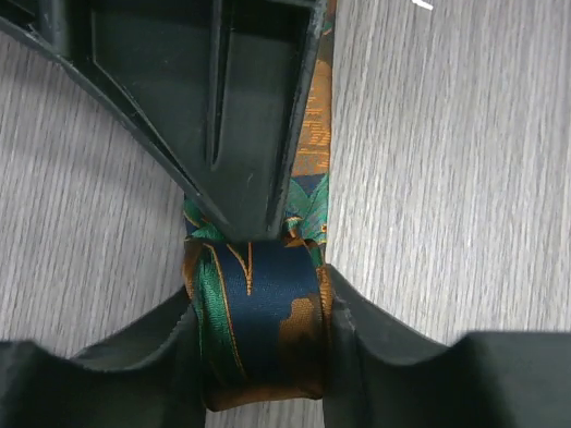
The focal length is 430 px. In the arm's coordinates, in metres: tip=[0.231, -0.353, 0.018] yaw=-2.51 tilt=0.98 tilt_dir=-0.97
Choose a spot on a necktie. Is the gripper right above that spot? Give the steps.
Necktie: pixel (260, 295)
Spot straight below the gripper: (270, 271)
Error right in the picture ≈ -0.004 m
Error up in the picture ≈ -0.006 m
Picture right, in the arm's axes = (cos(yaw), sin(yaw)) = (cos(-2.51), sin(-2.51)) = (-0.807, -0.590)
Picture up, in the arm's axes = (-sin(yaw), cos(yaw)) = (0.590, -0.807)
Move = error right × picture right + error up × picture up = -0.004 × (-0.807, -0.590) + (-0.006) × (0.590, -0.807) = (0.000, 0.007) m
Target = tip + move = (0.231, -0.353) + (0.000, 0.007) = (0.231, -0.346) m
Distance to move = √(0.000² + 0.007²) = 0.007 m
Lined up (within 0.02 m)? 0.007 < 0.02, so yes
